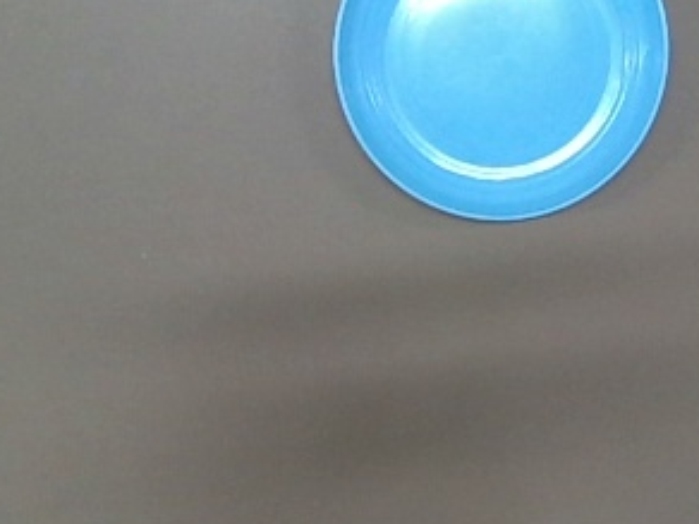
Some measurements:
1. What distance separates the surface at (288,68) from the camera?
~22.4 inches
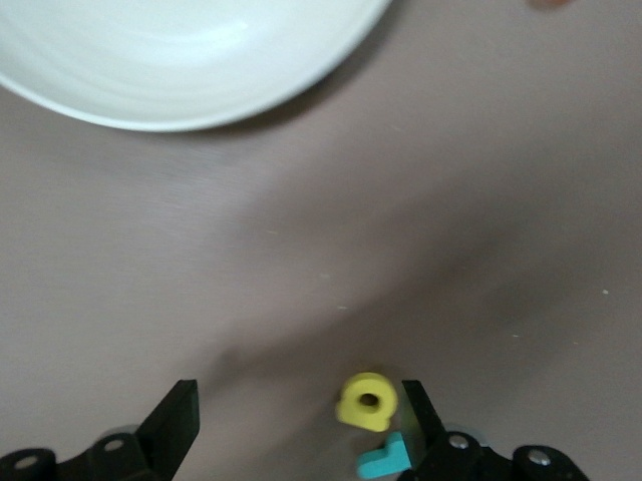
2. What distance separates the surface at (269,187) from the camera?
~6.9 inches
